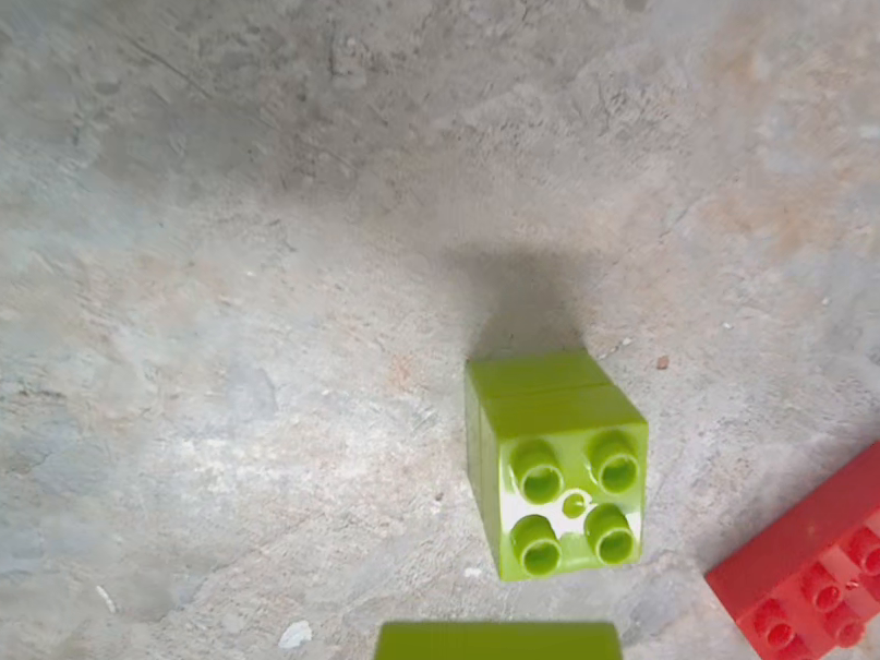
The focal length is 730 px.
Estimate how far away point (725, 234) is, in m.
0.178
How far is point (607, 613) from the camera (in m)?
0.211
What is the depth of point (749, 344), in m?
0.190
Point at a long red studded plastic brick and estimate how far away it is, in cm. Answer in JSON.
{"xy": [836, 563], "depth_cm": 19.8}
